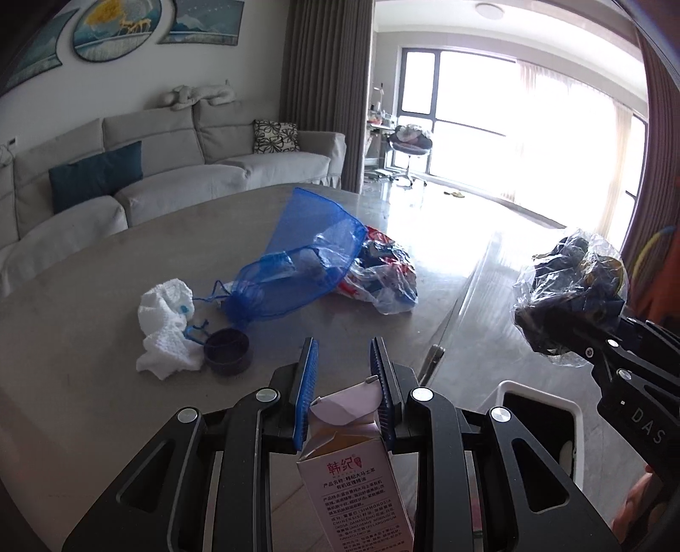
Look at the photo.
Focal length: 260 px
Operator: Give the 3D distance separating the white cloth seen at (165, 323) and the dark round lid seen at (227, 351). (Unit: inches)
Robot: 2.6
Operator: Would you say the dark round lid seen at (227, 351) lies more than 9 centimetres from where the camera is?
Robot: Yes.
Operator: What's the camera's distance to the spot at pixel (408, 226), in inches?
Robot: 22.2
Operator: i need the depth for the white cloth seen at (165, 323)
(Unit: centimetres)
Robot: 20.1
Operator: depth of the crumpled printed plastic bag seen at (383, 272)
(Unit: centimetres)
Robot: 29.0
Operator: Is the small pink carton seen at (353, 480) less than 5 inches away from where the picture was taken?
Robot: Yes.
